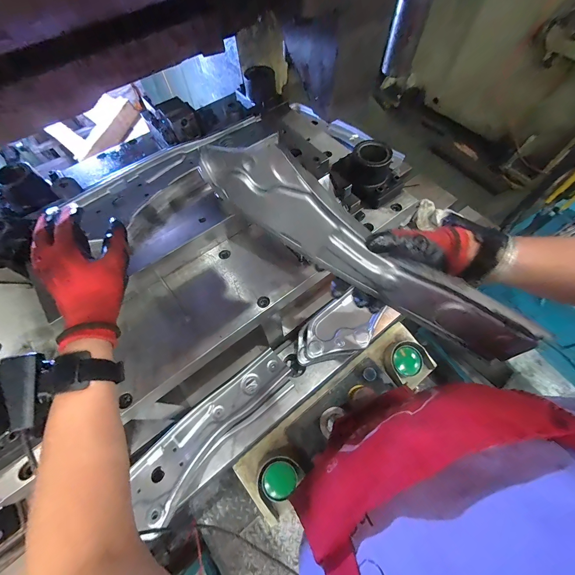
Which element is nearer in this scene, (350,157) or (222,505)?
(350,157)

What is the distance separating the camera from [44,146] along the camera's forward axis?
4.134ft

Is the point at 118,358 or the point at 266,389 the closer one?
the point at 118,358

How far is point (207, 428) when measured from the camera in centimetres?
52.5

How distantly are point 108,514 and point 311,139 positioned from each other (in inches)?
26.63

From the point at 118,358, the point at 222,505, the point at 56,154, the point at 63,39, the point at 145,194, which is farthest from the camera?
the point at 56,154

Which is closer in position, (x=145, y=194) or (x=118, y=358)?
(x=118, y=358)

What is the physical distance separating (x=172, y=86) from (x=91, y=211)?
1.443 metres

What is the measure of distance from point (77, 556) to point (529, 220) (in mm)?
1100

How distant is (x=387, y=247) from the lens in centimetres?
27.5

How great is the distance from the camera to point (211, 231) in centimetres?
49.6

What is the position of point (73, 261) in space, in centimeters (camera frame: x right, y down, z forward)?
(-22.4, -2.8, 28.4)

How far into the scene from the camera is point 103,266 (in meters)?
0.296

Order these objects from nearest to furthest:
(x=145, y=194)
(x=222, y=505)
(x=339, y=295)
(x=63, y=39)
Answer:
(x=63, y=39) → (x=339, y=295) → (x=145, y=194) → (x=222, y=505)

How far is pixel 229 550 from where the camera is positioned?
1.044 metres

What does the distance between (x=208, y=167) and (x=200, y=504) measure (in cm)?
135.2

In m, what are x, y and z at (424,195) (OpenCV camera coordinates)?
(0.424, -0.283, 0.835)

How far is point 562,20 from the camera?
1.461 m

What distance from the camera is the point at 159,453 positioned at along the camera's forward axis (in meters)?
0.518

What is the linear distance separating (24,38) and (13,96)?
0.146ft

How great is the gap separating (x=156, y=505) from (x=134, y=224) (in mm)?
475

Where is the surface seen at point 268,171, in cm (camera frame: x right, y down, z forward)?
(-2.2, -13.4, 31.4)

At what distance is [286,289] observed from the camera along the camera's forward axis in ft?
1.513
